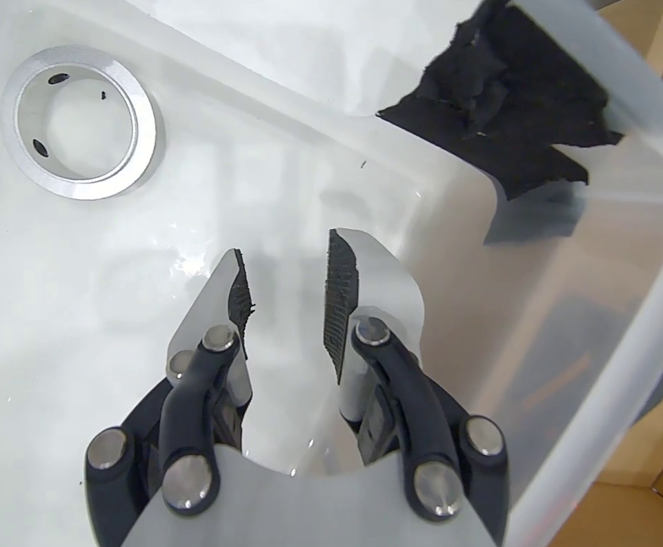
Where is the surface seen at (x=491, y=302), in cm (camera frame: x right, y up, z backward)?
(4.7, -0.9, -10.0)

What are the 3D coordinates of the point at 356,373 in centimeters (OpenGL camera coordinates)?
(0.5, -2.4, -8.1)

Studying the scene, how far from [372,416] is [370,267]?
3.9cm

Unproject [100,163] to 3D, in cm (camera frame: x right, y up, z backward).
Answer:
(-8.6, 4.1, -11.5)

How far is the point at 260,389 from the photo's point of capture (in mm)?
155

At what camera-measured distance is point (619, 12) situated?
8.9 cm

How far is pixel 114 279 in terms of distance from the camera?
0.127m

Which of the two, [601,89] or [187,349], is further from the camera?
[187,349]

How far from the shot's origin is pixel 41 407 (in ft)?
0.440

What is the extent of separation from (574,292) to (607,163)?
0.030 metres

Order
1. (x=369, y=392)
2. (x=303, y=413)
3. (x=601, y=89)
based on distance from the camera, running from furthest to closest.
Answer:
1. (x=303, y=413)
2. (x=369, y=392)
3. (x=601, y=89)

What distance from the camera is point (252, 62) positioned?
0.385 feet

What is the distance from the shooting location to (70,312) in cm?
12.7

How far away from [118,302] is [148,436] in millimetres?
81

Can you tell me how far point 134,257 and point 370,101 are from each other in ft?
0.373

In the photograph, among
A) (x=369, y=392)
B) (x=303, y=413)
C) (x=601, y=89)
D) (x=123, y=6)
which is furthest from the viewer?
(x=303, y=413)

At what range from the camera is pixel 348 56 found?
4.90 inches

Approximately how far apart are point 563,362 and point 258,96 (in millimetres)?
128

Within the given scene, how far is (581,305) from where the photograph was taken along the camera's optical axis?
76 mm

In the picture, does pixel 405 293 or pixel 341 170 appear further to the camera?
pixel 341 170

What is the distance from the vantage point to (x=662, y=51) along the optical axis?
3.10 inches

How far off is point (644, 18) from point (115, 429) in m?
0.167

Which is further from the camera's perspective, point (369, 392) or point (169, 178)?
point (169, 178)
